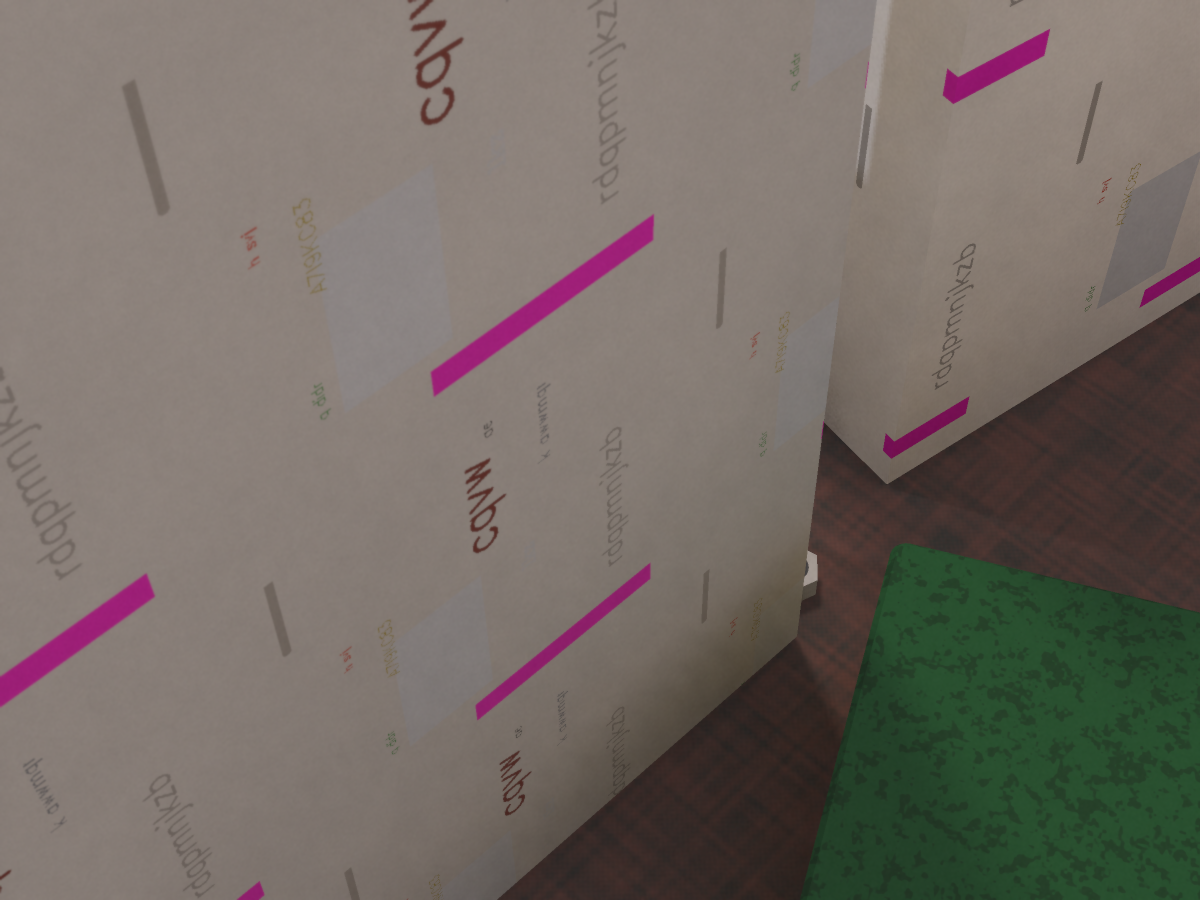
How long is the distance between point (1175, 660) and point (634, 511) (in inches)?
3.75

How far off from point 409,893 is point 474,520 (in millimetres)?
80

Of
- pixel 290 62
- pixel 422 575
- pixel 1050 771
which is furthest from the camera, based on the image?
pixel 1050 771

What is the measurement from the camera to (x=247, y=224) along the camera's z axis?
172 mm

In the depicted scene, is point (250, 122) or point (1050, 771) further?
point (1050, 771)

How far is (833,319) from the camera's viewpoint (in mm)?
275

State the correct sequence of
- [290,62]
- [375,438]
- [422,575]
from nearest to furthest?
1. [290,62]
2. [375,438]
3. [422,575]

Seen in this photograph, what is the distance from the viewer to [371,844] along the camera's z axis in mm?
267

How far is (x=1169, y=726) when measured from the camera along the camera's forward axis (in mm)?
291

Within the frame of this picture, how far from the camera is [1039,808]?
28.3cm

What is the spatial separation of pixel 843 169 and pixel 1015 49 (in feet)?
0.182

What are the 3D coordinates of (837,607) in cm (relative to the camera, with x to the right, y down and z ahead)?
(4.4, 2.9, 35.0)

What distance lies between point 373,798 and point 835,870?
6.9 cm

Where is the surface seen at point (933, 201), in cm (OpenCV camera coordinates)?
(5.4, -4.0, 30.6)

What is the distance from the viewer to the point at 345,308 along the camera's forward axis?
0.190 m

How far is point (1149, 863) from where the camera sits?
10.90 inches

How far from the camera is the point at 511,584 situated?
251 millimetres

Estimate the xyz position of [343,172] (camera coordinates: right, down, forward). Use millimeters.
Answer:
(-24, -26, 177)

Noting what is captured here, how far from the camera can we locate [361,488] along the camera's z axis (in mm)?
211

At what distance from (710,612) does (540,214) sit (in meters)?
0.118

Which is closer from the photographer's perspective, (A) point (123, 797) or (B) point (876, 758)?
(A) point (123, 797)

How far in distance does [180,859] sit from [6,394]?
0.088 m

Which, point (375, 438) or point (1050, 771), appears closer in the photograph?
point (375, 438)
